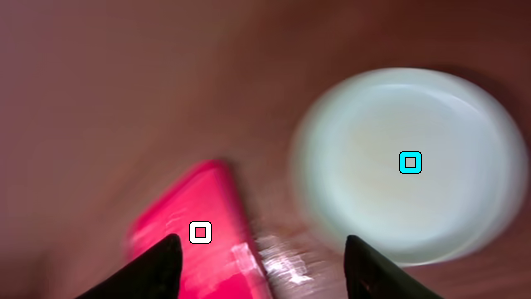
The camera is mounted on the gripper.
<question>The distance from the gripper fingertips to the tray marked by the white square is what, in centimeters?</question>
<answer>Roughly 36.5 centimeters.</answer>
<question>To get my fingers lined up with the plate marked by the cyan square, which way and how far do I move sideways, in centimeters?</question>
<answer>14.5 centimeters to the right.</answer>
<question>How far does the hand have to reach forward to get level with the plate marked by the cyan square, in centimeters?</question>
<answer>Roughly 16.3 centimeters.</answer>
